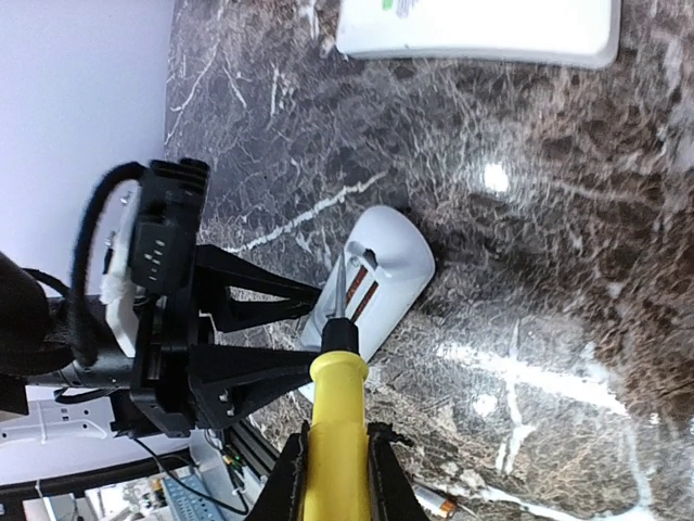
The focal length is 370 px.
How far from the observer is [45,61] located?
464mm

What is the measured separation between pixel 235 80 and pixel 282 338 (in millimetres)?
243

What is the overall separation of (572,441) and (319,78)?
236 millimetres

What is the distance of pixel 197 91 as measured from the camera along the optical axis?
1.374 ft

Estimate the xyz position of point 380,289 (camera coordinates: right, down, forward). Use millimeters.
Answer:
(20, 13, 166)

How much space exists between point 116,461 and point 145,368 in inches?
26.80

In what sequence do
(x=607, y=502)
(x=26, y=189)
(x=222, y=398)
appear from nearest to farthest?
(x=607, y=502)
(x=222, y=398)
(x=26, y=189)

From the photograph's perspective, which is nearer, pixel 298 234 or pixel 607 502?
pixel 607 502

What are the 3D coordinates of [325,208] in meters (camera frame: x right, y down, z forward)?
(-0.006, -0.032, 0.224)

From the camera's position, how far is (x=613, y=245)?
0.100 m

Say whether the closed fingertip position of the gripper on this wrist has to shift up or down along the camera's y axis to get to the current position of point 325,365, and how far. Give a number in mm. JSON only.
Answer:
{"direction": "up", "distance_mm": 20}

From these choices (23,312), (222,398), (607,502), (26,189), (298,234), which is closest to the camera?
(607,502)

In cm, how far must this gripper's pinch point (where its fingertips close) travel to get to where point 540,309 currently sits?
8.9

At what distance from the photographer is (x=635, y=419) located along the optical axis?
3.64 inches

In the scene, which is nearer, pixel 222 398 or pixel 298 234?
pixel 222 398

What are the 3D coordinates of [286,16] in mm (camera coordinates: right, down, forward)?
(-38, -188, 242)

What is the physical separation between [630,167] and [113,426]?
52.9cm

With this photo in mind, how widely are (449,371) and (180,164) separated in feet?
0.472

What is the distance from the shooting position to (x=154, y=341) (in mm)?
160

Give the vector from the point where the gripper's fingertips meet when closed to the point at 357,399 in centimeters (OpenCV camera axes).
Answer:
(0.6, -1.2, 0.9)

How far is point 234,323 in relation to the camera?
22.5 centimetres

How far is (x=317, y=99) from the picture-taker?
0.221 meters

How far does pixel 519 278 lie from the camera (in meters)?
0.130

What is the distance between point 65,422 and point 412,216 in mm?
455

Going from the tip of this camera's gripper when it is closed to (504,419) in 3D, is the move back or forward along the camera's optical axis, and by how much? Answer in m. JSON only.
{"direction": "forward", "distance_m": 0.044}

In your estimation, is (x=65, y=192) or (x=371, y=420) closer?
(x=371, y=420)

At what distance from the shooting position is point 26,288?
134 mm
